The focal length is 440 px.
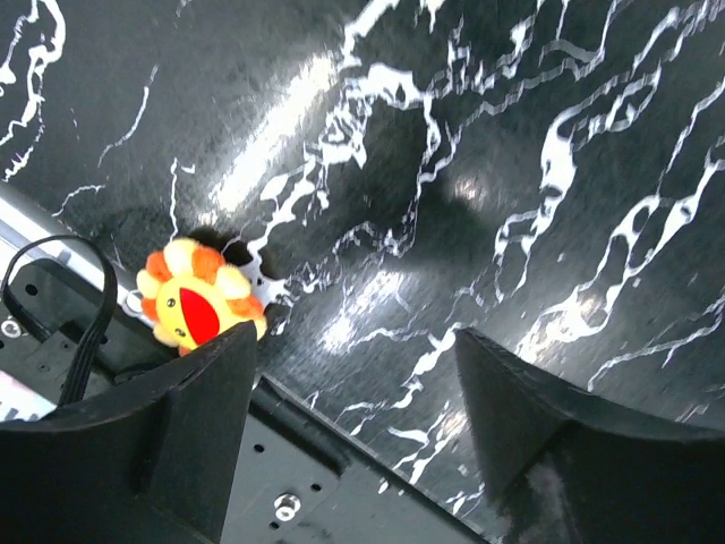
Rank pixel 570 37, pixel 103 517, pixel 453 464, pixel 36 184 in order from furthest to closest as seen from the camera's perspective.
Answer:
pixel 453 464 → pixel 36 184 → pixel 570 37 → pixel 103 517

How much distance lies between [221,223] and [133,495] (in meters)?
0.15

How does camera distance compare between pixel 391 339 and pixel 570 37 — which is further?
pixel 391 339

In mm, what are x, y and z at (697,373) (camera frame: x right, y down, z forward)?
(171, 50, 225)

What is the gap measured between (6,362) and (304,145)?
195mm

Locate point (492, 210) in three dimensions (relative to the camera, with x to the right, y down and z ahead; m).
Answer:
(0.059, -0.030, 0.202)

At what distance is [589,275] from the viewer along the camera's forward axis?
0.689ft

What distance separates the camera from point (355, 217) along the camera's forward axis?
0.677 feet

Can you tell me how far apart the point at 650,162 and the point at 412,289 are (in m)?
0.12

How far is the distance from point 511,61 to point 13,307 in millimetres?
254

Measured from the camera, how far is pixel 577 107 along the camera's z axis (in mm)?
186

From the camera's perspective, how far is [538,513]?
0.284ft

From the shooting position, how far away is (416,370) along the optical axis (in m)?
0.23

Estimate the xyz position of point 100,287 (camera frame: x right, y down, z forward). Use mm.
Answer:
(-135, 6, 224)

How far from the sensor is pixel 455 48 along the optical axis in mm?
181

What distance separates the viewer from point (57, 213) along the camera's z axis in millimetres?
213

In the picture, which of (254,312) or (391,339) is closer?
(254,312)

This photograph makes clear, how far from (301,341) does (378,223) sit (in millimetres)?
74

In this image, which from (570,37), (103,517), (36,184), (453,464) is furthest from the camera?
(453,464)

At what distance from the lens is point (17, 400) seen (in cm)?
24.7

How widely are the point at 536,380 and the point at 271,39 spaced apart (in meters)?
0.17

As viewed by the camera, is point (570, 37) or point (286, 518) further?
point (286, 518)

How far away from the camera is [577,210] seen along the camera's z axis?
0.20 meters
